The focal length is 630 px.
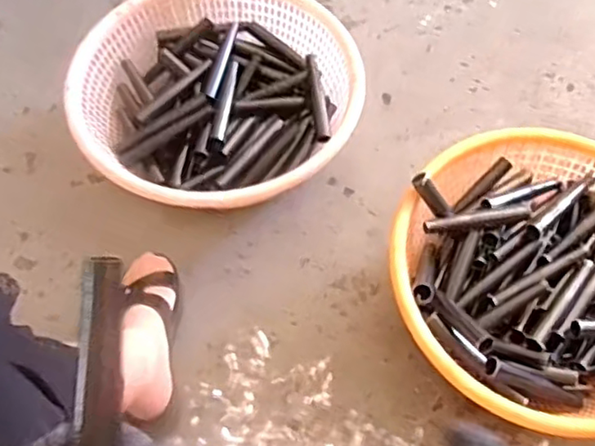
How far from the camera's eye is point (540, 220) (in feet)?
2.697

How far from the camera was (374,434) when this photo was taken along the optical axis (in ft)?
2.530

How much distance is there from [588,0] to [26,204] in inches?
41.13

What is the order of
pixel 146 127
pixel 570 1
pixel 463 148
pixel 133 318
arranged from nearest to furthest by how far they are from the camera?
pixel 133 318
pixel 463 148
pixel 146 127
pixel 570 1

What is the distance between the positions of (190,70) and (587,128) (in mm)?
645

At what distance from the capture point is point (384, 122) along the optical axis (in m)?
1.017

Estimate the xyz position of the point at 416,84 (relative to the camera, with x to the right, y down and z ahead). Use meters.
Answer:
(0.207, -0.237, 1.051)

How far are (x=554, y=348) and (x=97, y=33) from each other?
2.516 feet

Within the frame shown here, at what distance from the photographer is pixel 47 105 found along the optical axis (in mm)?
1041

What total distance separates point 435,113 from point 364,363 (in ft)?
1.417

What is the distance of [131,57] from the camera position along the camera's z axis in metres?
0.997

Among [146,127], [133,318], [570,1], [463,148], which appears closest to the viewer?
[133,318]

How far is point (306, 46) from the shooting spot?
0.993 meters

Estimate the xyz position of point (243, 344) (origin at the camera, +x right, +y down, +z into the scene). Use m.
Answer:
(-0.065, 0.159, 0.847)

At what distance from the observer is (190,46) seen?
0.993m

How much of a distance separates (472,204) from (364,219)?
16.0 centimetres

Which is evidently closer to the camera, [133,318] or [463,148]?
[133,318]

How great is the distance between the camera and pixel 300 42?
39.34 inches

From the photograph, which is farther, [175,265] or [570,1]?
[570,1]

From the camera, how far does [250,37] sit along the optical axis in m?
1.017

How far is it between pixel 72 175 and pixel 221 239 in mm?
253

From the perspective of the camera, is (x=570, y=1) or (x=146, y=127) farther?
(x=570, y=1)

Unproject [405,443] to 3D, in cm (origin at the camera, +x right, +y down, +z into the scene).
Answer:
(13.6, 26.9, 76.9)
